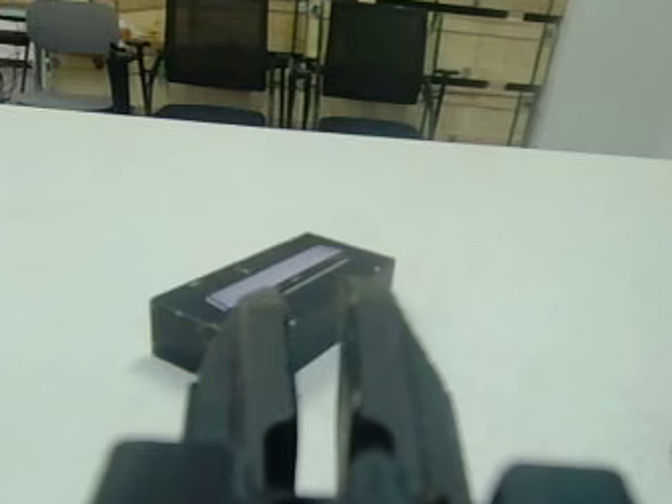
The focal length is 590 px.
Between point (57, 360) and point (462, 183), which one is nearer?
point (57, 360)

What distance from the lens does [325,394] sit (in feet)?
0.754

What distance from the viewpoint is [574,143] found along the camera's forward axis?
9.445ft

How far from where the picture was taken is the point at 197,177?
0.486 m

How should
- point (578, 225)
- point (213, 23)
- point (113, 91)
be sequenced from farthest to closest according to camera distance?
point (213, 23) → point (113, 91) → point (578, 225)

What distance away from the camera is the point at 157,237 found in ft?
1.197

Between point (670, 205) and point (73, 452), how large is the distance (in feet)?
1.711

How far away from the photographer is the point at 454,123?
3.028 m

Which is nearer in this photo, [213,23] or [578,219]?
[578,219]

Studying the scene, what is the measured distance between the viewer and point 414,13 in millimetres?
2758

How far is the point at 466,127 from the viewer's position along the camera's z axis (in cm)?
303.9

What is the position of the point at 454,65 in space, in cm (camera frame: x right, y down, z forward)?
(55.2, -85.8, 293.3)

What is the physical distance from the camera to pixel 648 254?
1.354 feet

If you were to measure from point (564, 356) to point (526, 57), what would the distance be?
2.917m

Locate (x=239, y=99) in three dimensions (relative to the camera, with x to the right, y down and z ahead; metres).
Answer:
(-0.426, -0.664, 2.753)

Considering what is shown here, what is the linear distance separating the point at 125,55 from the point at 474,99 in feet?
5.305

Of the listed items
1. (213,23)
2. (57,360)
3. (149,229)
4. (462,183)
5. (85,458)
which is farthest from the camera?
(213,23)

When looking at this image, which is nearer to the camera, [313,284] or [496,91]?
[313,284]

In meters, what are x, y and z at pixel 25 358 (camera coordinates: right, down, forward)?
(-0.125, 0.043, 0.234)

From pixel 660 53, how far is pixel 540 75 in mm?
518

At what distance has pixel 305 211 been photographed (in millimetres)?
436

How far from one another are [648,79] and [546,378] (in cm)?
280.7

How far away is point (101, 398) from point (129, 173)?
11.84 inches
